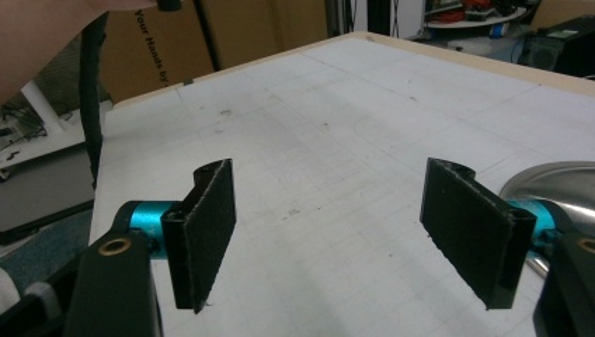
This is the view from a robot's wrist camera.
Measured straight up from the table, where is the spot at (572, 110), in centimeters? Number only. 0.0
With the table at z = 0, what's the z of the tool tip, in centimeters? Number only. 10.0
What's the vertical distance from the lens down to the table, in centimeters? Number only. 17.3
